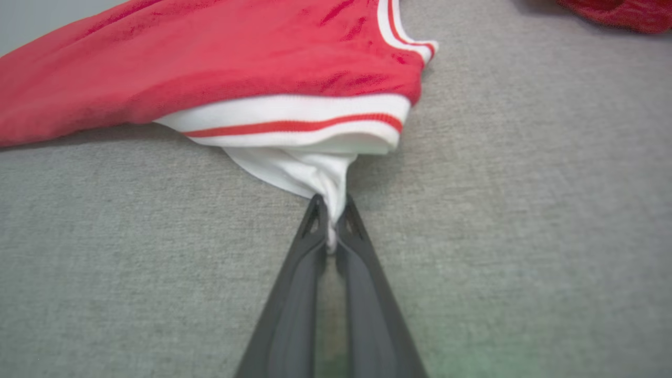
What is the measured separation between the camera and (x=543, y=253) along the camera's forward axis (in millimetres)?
80

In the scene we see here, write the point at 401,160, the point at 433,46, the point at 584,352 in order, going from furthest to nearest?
the point at 433,46 → the point at 401,160 → the point at 584,352

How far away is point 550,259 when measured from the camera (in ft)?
0.258

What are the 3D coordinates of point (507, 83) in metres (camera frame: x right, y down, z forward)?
(0.082, -0.049, 0.119)

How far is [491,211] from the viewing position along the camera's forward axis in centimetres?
8.9

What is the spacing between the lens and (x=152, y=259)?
3.86 inches

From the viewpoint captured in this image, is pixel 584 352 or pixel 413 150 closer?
pixel 584 352

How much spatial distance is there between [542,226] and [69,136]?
0.799 ft

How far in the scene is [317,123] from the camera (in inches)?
3.67

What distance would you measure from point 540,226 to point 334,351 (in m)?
0.078

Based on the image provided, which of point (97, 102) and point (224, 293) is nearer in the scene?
point (224, 293)

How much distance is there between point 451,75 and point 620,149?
7.5 centimetres

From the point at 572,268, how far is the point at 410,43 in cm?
12.2

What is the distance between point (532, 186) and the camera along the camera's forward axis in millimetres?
91

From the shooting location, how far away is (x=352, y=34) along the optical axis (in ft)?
0.497

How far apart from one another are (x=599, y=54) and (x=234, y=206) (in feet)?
0.635

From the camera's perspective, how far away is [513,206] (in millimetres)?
89

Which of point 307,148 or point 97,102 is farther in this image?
point 97,102

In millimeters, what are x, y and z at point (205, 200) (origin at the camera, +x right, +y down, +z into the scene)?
(-55, 6, 109)

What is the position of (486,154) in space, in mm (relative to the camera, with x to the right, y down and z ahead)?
(60, -13, 101)

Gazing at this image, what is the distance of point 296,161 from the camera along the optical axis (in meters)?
0.100

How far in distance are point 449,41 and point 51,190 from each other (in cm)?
22.9

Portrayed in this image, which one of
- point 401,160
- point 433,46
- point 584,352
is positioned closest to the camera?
point 584,352
